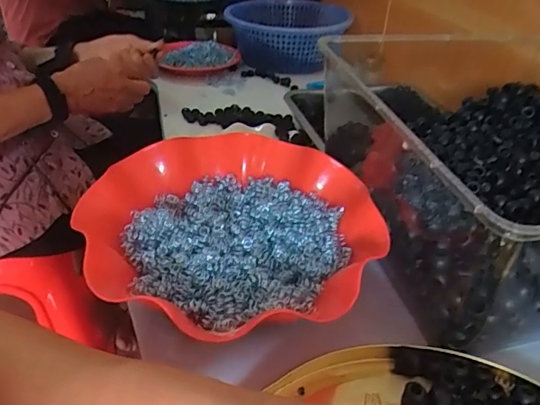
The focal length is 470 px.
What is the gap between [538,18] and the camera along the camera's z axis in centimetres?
95.9

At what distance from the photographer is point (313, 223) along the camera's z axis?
39.7 cm

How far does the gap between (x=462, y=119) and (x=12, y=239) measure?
0.638 meters

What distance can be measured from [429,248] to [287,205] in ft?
0.413

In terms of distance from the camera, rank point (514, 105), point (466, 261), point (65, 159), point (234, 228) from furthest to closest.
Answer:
point (65, 159) > point (514, 105) > point (234, 228) > point (466, 261)

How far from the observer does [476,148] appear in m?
0.457

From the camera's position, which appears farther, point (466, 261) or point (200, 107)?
point (200, 107)

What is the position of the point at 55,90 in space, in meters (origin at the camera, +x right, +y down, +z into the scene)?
(-0.308, -0.161, 0.682)

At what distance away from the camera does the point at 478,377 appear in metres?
0.325

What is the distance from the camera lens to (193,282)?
338 mm

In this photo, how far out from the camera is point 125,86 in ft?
2.495

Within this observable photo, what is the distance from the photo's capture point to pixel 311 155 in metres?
0.452

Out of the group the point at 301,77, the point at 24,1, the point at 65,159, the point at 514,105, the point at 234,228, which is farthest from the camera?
the point at 24,1

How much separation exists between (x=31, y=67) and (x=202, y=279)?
0.643 meters

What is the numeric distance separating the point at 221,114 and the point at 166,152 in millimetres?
386

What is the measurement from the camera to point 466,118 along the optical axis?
1.643 ft

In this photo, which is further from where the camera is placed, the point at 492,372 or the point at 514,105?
the point at 514,105

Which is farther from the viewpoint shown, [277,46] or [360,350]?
[277,46]

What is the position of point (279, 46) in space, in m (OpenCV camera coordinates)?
(0.019, -0.315, 0.960)

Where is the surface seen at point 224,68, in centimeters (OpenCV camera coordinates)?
(-9.3, -27.6, 97.9)

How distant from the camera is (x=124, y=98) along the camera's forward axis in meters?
0.771

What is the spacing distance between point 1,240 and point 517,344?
683 millimetres

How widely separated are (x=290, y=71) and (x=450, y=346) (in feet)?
2.589
